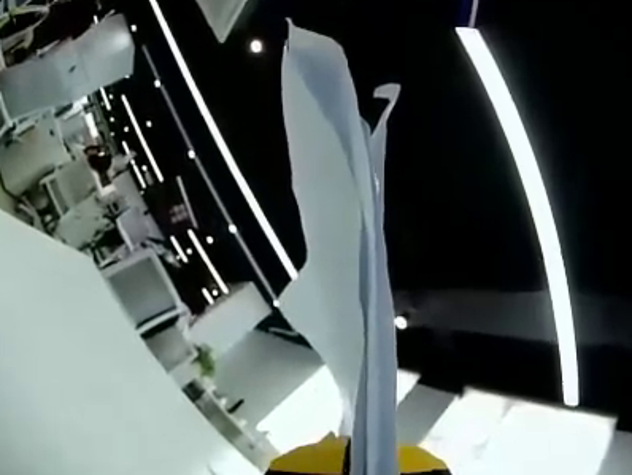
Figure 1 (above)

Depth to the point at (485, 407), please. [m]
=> 2.73
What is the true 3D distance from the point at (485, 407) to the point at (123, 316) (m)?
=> 3.30
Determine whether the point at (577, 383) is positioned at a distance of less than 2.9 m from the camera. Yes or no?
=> yes
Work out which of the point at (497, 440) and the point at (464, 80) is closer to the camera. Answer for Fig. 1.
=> point at (464, 80)
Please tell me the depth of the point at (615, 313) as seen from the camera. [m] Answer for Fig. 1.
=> 1.73
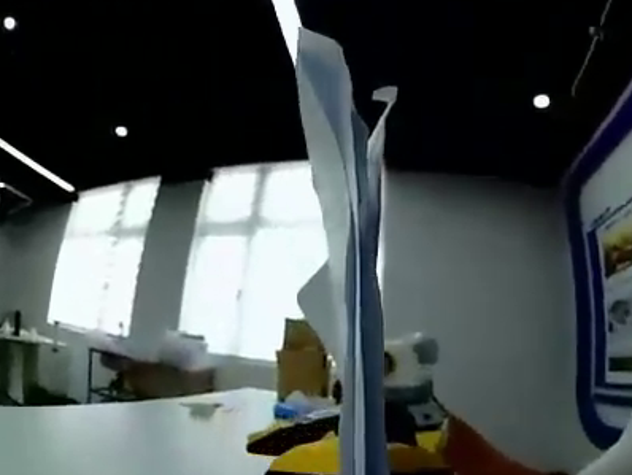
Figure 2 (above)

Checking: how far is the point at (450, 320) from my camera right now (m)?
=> 2.27
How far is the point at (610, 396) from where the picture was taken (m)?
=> 1.25
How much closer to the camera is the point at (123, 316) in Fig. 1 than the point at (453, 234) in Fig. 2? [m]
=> 1.73
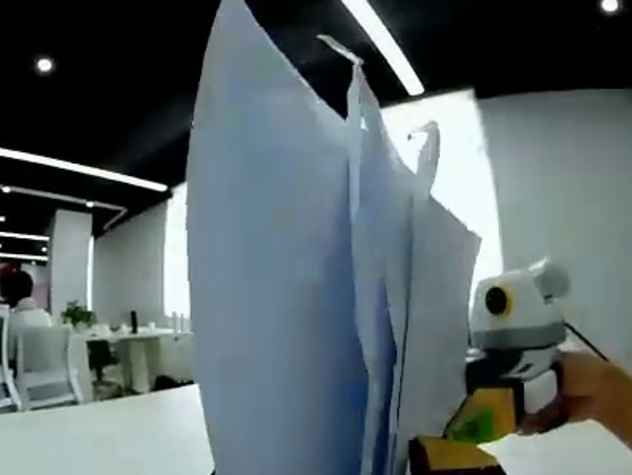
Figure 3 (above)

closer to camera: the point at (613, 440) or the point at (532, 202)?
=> point at (613, 440)
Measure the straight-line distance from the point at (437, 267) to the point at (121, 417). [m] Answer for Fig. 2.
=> 2.29
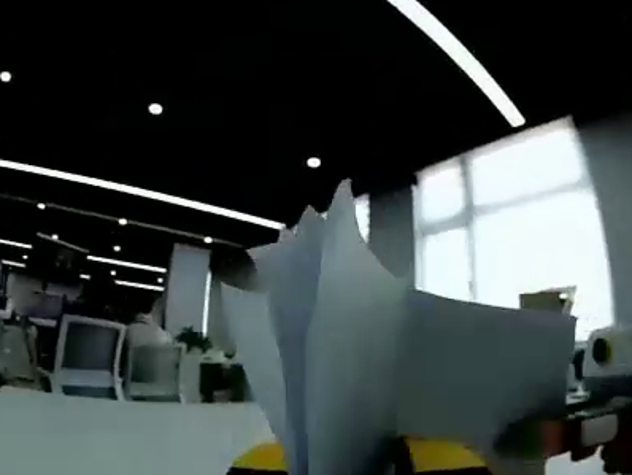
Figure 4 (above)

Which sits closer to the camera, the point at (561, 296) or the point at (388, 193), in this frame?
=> point at (561, 296)
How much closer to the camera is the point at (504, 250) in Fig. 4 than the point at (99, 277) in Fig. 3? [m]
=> 3.53
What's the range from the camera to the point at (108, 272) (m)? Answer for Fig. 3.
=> 5.62
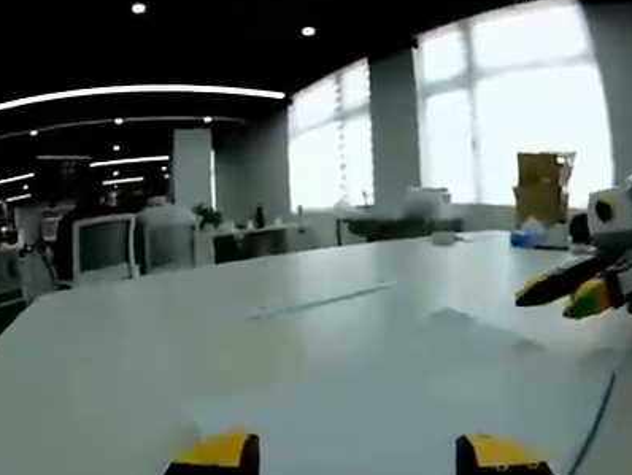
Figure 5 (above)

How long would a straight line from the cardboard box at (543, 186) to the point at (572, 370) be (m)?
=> 1.51
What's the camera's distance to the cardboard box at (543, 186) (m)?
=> 1.37
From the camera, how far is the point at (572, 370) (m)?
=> 0.22
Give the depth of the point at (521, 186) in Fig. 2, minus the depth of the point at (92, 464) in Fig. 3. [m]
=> 2.14
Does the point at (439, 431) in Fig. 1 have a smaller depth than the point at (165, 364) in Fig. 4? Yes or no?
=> no
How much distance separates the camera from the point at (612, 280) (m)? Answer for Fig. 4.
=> 1.61
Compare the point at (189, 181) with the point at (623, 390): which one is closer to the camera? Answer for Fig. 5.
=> point at (623, 390)
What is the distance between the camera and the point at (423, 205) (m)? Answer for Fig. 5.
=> 2.56
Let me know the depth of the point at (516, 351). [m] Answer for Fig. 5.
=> 0.28
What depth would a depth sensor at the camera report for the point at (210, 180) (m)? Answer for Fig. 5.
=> 5.82
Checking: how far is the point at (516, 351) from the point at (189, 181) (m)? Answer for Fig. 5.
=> 5.94
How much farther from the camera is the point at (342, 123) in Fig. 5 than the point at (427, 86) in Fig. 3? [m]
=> 1.25
